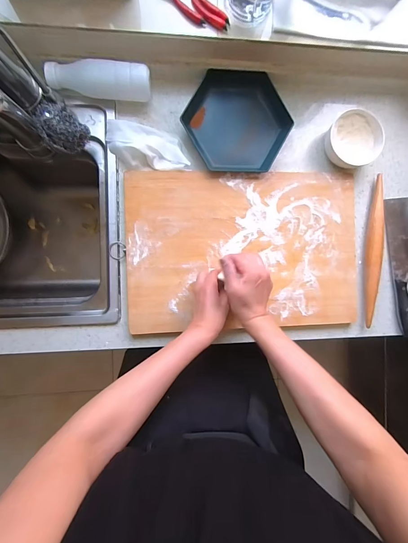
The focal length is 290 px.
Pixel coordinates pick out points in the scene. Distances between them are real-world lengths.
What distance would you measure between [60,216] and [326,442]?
2.454ft

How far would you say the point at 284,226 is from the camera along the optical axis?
583mm

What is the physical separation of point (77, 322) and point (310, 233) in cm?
49.3

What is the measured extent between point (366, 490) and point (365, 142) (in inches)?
23.62

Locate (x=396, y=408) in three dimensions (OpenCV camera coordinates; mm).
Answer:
(722, 512, 1090)

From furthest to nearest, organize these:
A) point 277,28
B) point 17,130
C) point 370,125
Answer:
point 370,125, point 277,28, point 17,130

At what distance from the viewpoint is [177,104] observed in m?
0.573

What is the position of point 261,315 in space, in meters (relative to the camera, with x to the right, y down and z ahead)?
(0.092, 0.070, 0.466)

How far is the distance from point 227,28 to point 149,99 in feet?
0.594

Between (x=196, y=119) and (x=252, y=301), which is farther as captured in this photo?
(x=196, y=119)

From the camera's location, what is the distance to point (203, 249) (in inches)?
22.35

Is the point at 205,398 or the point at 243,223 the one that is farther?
the point at 243,223

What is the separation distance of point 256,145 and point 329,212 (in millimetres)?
201

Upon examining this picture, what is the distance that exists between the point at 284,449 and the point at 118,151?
0.568 m

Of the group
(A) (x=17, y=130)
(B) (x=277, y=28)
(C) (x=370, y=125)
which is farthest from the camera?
(C) (x=370, y=125)

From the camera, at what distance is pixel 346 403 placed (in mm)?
369

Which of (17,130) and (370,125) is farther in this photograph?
(370,125)

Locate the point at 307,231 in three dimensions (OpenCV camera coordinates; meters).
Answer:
(0.210, -0.081, 0.591)

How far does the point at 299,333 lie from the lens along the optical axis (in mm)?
612

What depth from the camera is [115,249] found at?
1.853 ft

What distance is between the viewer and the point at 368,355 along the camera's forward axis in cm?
142.9

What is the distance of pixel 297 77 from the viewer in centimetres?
58.3

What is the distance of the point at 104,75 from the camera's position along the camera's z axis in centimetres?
50.1
